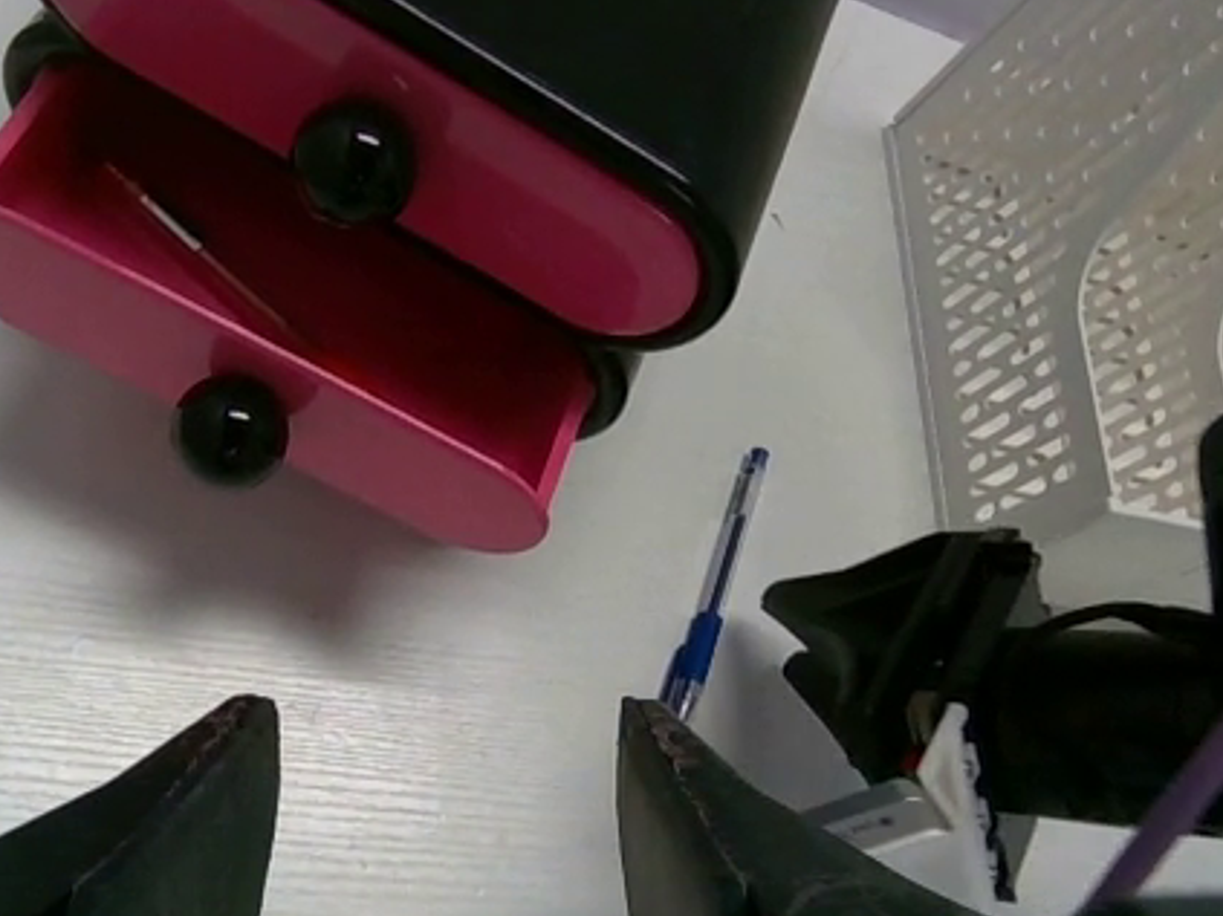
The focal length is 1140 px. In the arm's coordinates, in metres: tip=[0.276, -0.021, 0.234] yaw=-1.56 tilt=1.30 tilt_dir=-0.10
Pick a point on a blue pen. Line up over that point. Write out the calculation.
Blue pen: at (689, 671)
Where the gripper would land: (183, 909)
Gap right in the picture ≈ 0.177 m
Gap up in the picture ≈ 0.096 m
Picture right, in the arm's axes = (cos(yaw), sin(yaw)) = (cos(-1.56), sin(-1.56)) = (0.011, -1.000)
Picture up, in the arm's axes = (-sin(yaw), cos(yaw)) = (1.000, 0.011)
Move = gap right × picture right + gap up × picture up = 0.177 × (0.011, -1.000) + 0.096 × (1.000, 0.011) = (0.098, -0.176) m
New position = tip + move = (0.276, -0.021) + (0.098, -0.176) = (0.374, -0.197) m
Length of the move = √(0.098² + (-0.176)²) = 0.201 m
Lined up already (within 0.02 m)? 0.201 ≥ 0.02, so no
